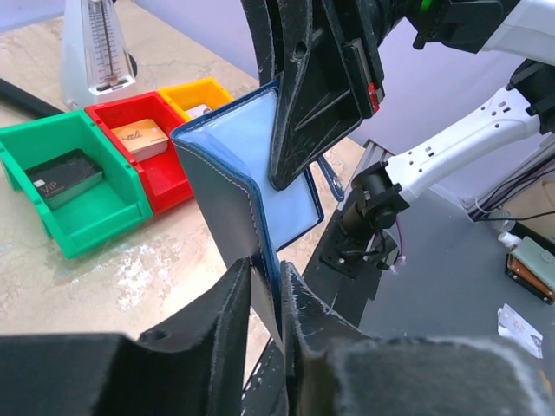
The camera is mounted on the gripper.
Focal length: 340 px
The card holder at (x=255, y=220) sits 2.6 cm from the gripper's fingertips.
